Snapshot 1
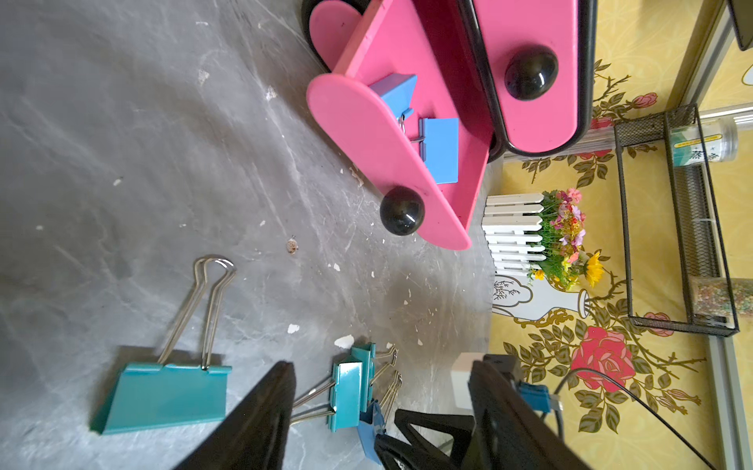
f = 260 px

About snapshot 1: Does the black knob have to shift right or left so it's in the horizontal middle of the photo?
left
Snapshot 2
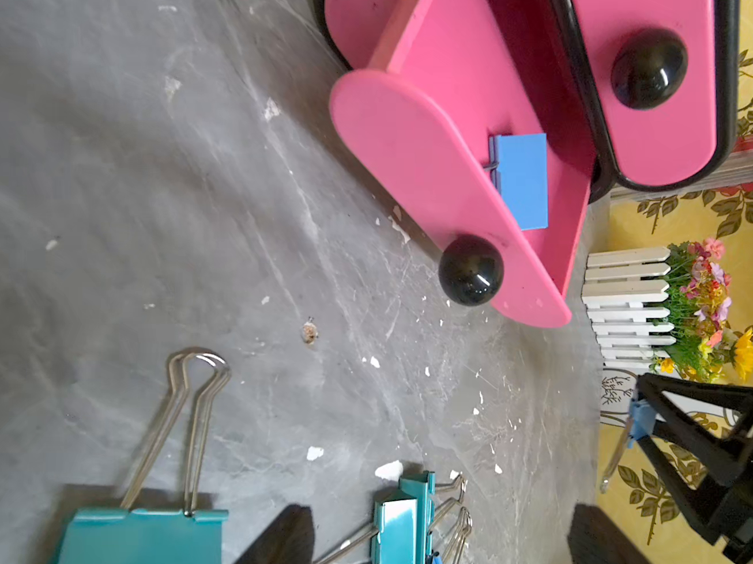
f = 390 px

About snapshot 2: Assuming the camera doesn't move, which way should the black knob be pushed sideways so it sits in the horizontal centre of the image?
left
